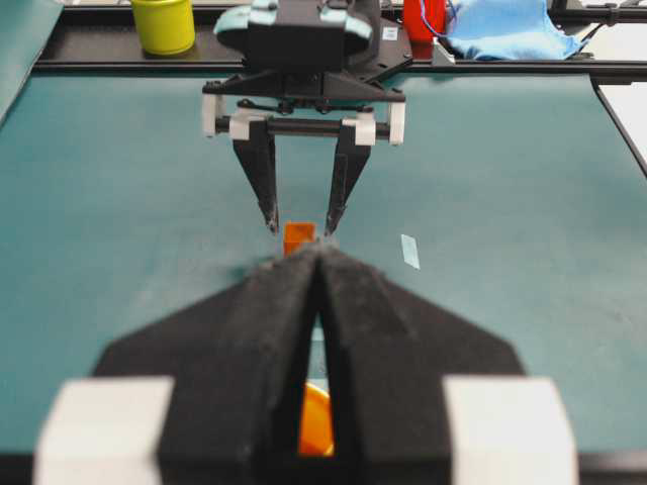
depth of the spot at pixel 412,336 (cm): 6.5
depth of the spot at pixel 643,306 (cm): 48.5
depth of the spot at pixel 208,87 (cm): 45.7
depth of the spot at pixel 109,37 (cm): 85.2
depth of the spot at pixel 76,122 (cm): 68.2
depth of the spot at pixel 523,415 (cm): 5.5
